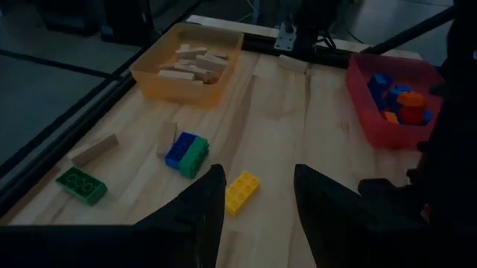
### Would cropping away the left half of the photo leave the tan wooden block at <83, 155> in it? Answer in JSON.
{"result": "no"}

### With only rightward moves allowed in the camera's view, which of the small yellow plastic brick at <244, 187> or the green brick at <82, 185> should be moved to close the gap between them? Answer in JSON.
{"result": "the green brick"}

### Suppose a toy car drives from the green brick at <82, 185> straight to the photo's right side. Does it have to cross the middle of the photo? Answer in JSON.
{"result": "yes"}

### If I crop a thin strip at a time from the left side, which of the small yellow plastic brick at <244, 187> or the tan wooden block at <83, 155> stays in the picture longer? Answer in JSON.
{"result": "the small yellow plastic brick"}

